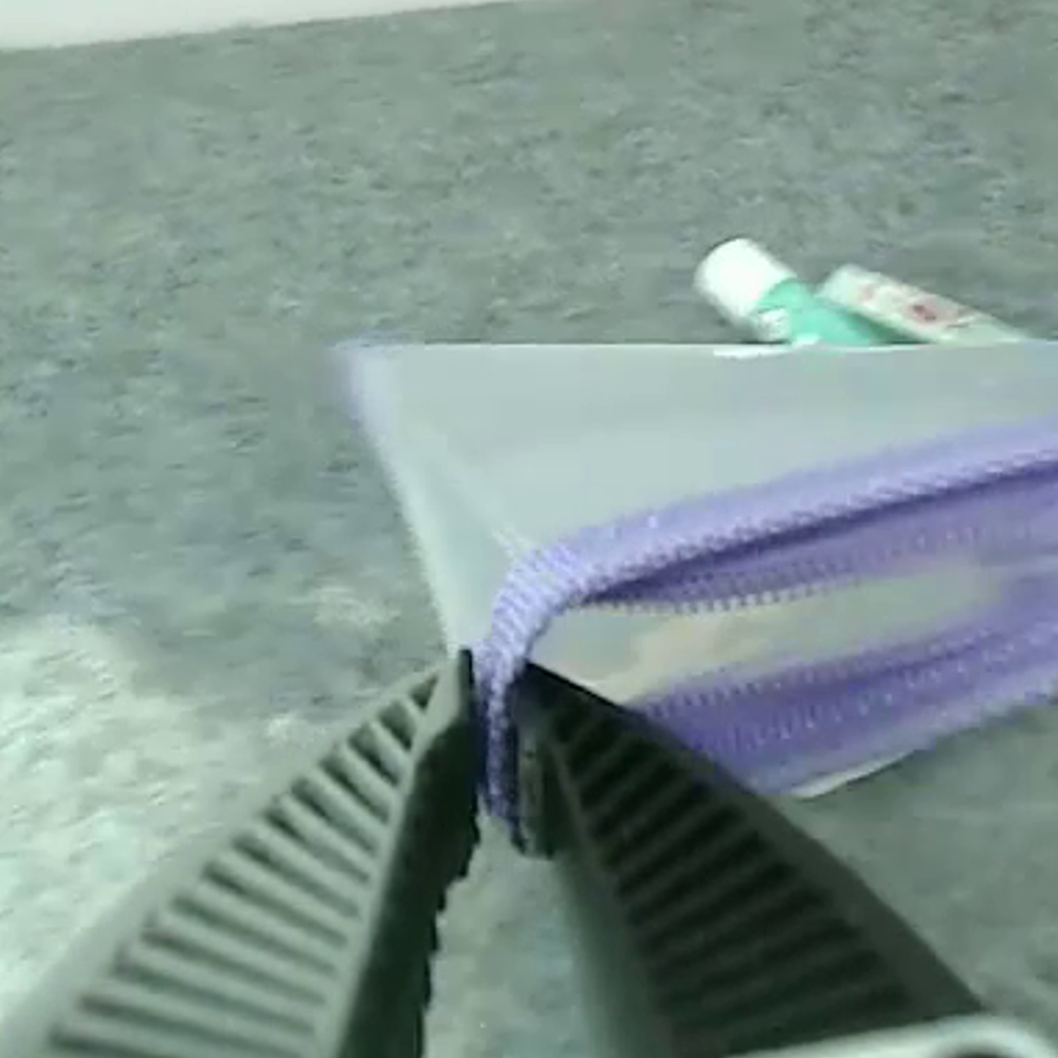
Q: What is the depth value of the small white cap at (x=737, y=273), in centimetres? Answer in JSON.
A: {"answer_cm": 35.1}
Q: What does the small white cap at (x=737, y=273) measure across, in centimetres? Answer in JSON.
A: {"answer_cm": 2.0}
